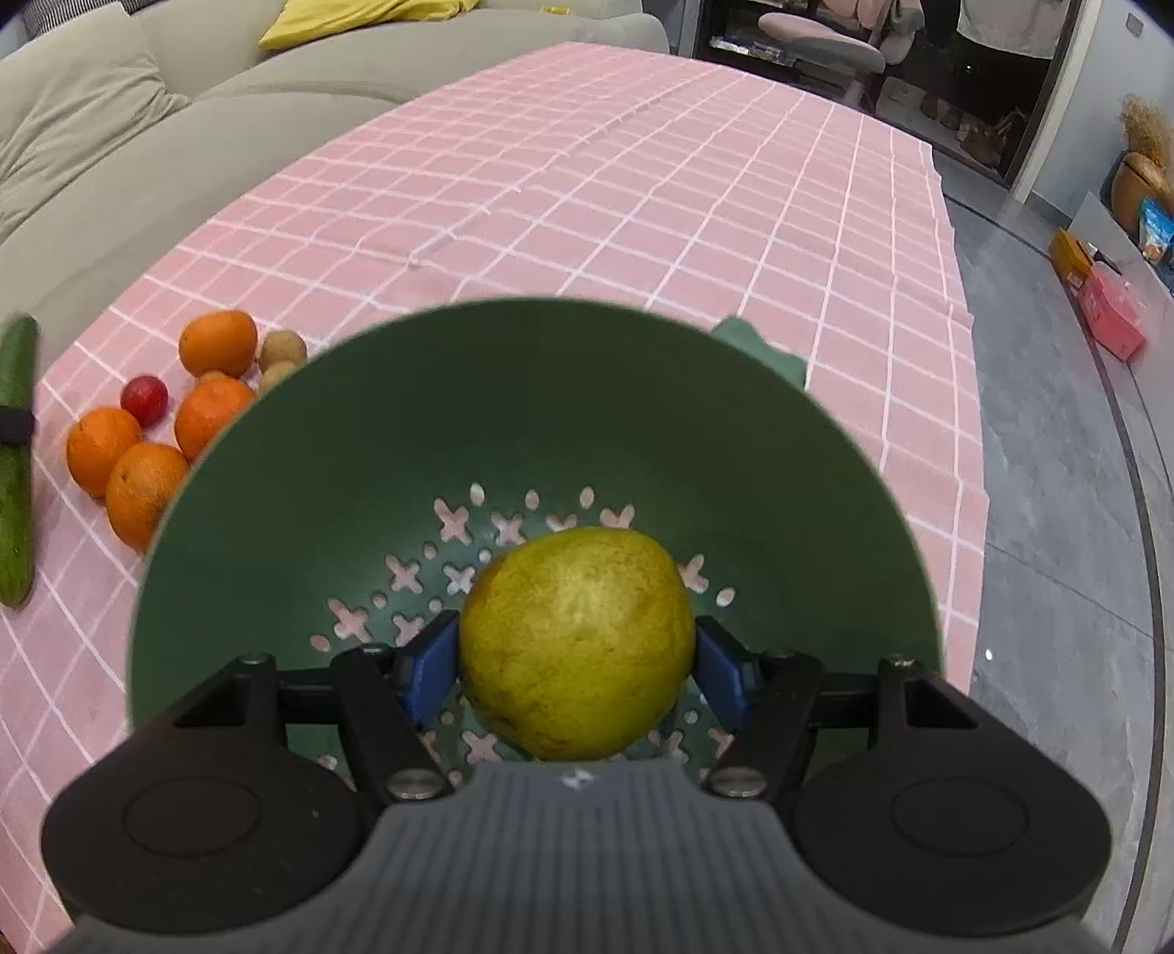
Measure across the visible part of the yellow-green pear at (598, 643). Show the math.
Real span ≈ 5.2 cm
Opposite edges: (458, 643), (695, 643)
Span in the image = 695 - 458 = 237 px
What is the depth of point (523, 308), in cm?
15.2
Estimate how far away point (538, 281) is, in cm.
28.3
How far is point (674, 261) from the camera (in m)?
0.303
